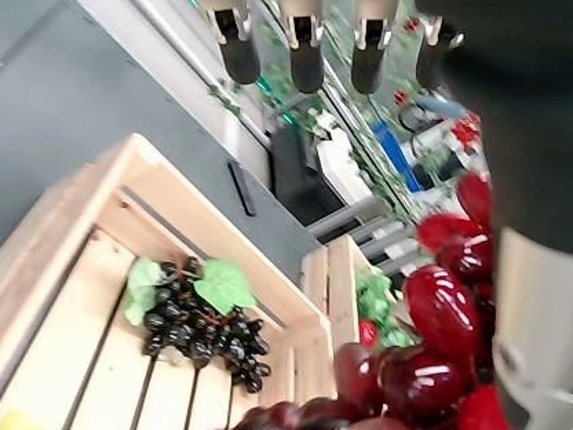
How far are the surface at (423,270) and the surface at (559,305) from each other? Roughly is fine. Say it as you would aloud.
seven centimetres
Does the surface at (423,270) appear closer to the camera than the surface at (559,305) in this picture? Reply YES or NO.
NO
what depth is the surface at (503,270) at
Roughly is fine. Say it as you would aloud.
eight centimetres
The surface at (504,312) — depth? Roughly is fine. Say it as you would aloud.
eight centimetres
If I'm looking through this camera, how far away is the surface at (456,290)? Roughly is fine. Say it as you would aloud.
thirteen centimetres
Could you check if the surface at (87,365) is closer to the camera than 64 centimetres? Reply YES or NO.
YES
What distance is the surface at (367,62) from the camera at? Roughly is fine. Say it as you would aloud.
twenty centimetres
